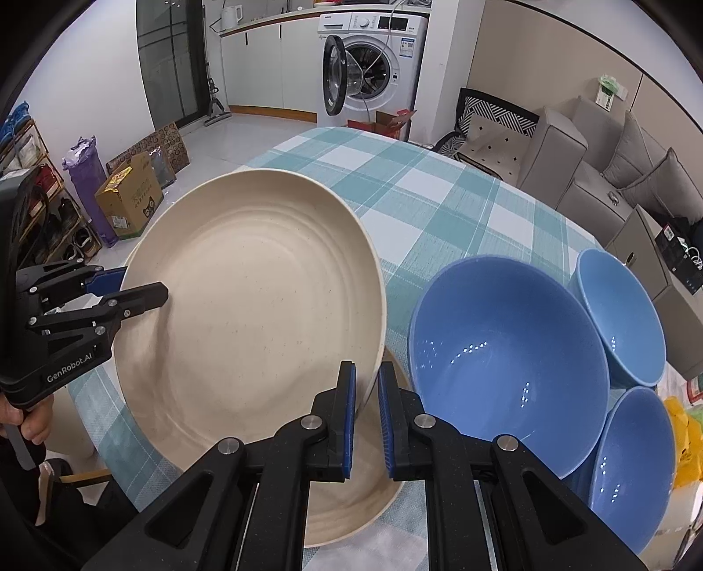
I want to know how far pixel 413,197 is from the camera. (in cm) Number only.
36.9
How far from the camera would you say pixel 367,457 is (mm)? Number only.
172
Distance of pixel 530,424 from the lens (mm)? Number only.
173
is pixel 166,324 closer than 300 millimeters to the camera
Yes.
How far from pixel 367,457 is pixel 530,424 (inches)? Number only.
5.3
